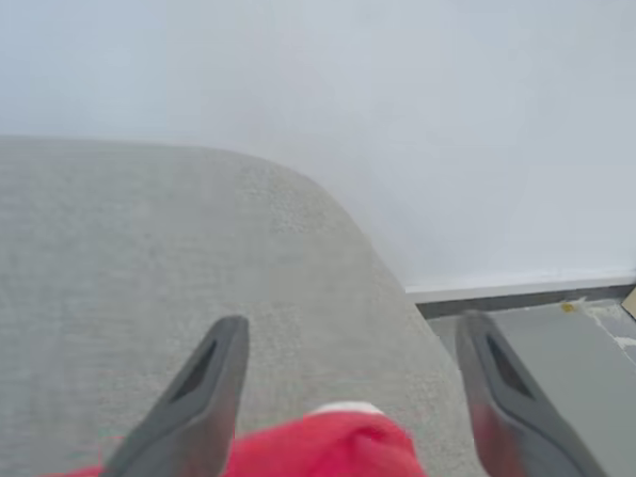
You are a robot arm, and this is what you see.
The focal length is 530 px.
| depth separation the spot at pixel x=45, y=36 to the spot at pixel x=354, y=184 | 15.9 cm |
| measured distance the spot at pixel x=324, y=28 to the white wall located at x=329, y=21 | 0.6 cm |
| spatial distance the spot at pixel x=45, y=36 to the spot at pixel x=354, y=184 | 29.6 cm |
| distance camera to the white wall located at x=329, y=21 | 47.0 cm |
| nearest to cam (the spot at pixel x=369, y=51|the spot at pixel x=286, y=335) | The spot at pixel x=286, y=335 |
| estimated depth of the spot at pixel x=378, y=141 | 55.4 cm |
| closer one (the spot at pixel x=324, y=28, the spot at pixel x=19, y=259) | The spot at pixel x=19, y=259 |
